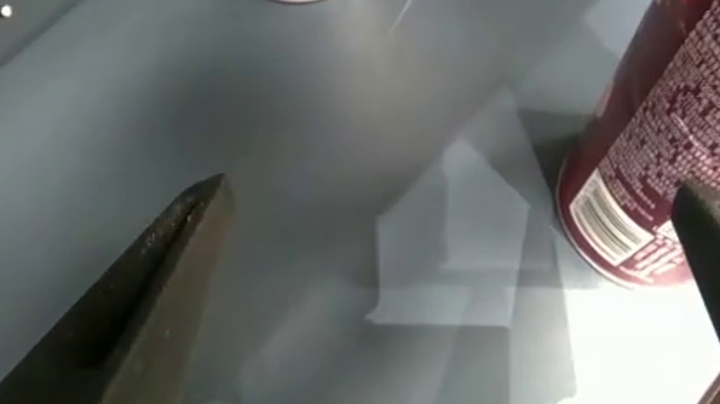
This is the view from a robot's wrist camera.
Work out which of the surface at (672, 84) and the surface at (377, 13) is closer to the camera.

The surface at (672, 84).

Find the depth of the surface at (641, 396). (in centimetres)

16.8 cm.

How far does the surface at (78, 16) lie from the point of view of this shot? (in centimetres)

25.0 cm.

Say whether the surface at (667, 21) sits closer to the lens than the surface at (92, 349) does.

No.

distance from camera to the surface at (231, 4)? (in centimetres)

24.2 cm.

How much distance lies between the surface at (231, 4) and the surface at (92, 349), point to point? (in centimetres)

18.8 cm.

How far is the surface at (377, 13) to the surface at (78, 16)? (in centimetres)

12.5 cm.

